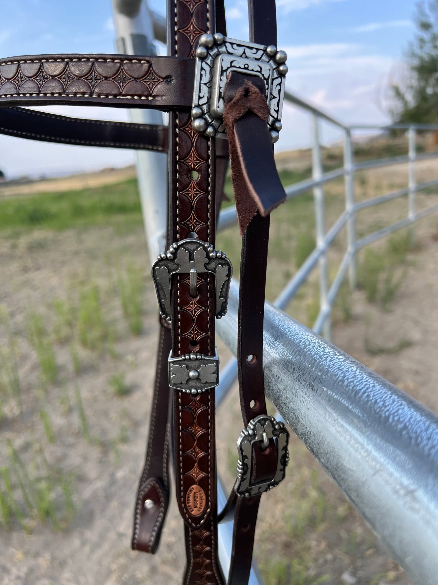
Prompt: Depth of the silver cart buckle with studs at (217, 75) from the viewer? (Unit: millimeters)
Response: 274 millimeters

Prompt: Camera distance of the leather strap end at (250, 149)? (Unit: millimeters)
Response: 251 millimeters

Prompt: Who's farther from the camera here, the spot at (238, 127) or the spot at (162, 396)?
Response: the spot at (162, 396)

Prompt: Tell me the distance from the camera to the spot at (148, 87). (Unit: millimeters)
Response: 285 millimeters

Prompt: How far off is the spot at (200, 251) from whoever took this picture? (Unit: millimeters)
Response: 287 millimeters

